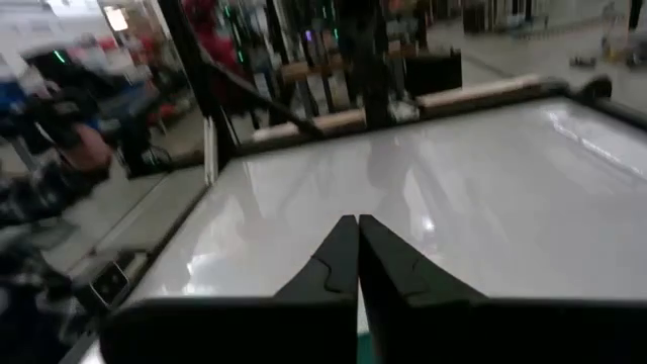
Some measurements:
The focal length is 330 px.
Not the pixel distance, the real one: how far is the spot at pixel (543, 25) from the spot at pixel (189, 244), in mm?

4902 millimeters

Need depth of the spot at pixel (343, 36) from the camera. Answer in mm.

500 millimeters

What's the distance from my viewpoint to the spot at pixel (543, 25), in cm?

393.0 centimeters

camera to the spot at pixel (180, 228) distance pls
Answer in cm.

54.6 centimeters

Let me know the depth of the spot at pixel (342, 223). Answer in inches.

3.8 inches

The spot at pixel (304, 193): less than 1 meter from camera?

Yes

